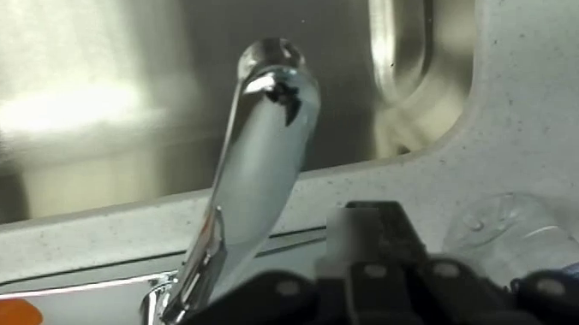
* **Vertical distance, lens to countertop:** 32 cm.
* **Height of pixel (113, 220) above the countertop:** 0 cm.
